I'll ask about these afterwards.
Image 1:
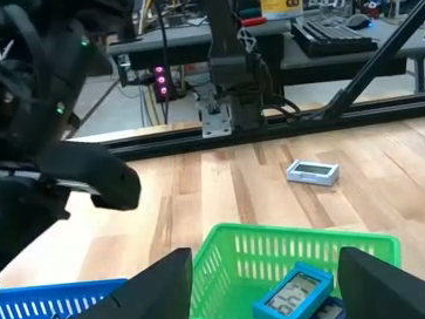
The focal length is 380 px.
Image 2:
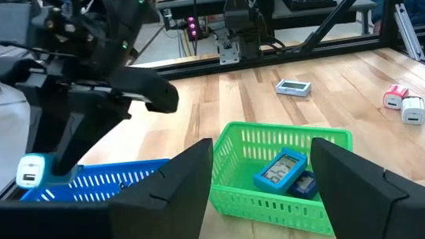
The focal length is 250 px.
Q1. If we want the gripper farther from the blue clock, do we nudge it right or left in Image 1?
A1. Left.

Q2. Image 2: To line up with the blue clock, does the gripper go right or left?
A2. Right.

